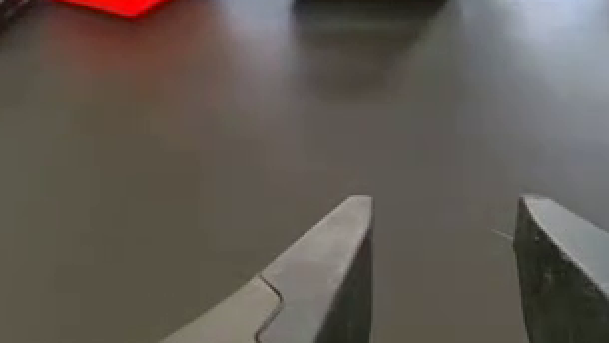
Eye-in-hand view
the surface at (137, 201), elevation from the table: 0.0 centimetres
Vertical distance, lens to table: 20.3 centimetres
